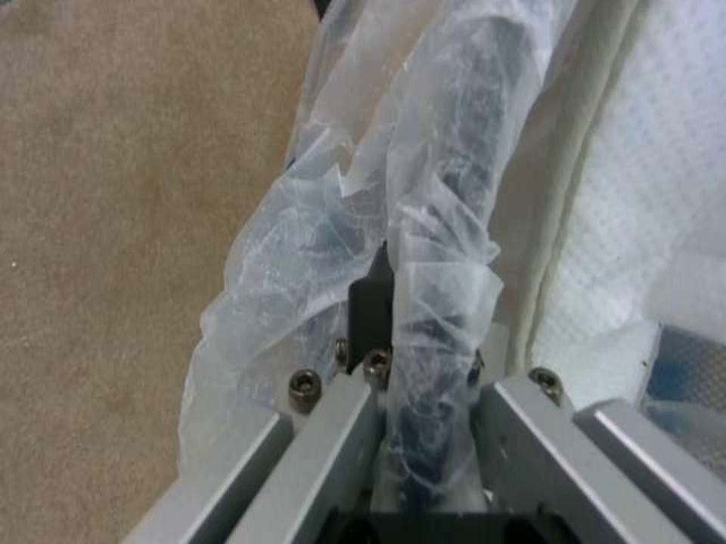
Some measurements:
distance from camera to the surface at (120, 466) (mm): 374
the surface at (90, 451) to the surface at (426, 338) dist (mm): 419
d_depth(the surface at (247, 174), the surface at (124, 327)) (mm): 81
